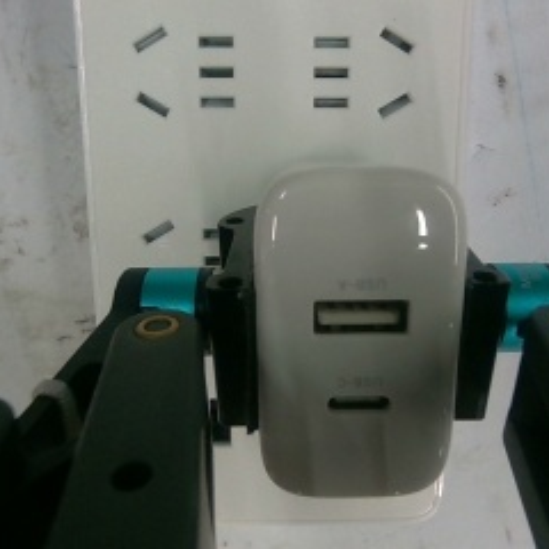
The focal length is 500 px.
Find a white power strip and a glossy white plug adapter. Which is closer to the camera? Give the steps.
White power strip: pixel (241, 90), depth ≈ 10.8 cm
Glossy white plug adapter: pixel (360, 232), depth ≈ 8.1 cm
Comparison: 8.1 < 10.8
Closer to the camera: glossy white plug adapter
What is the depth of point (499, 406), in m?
0.153
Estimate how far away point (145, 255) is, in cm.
11.4
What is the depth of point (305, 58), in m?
0.107
